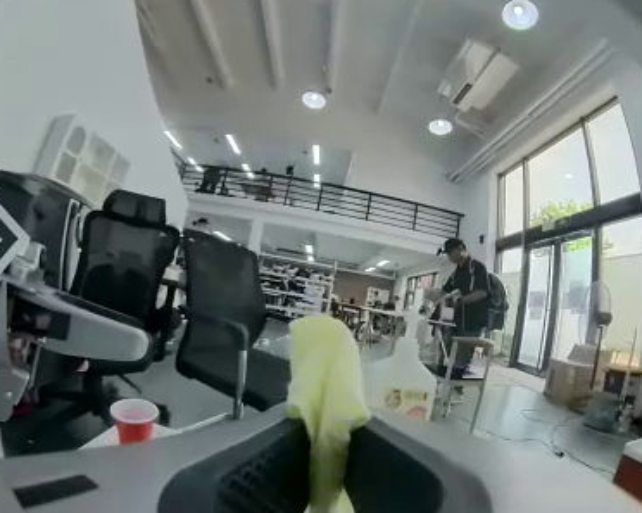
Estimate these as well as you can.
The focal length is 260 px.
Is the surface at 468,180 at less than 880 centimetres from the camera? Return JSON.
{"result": true}
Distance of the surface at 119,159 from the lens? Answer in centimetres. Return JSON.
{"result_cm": 250.1}
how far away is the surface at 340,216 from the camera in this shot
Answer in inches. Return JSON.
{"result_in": 243.1}
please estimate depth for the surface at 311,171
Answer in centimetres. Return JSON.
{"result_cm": 653.9}
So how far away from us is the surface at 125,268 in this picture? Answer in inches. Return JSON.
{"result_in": 45.8}
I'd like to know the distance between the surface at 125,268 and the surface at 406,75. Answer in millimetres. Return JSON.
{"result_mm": 6047}
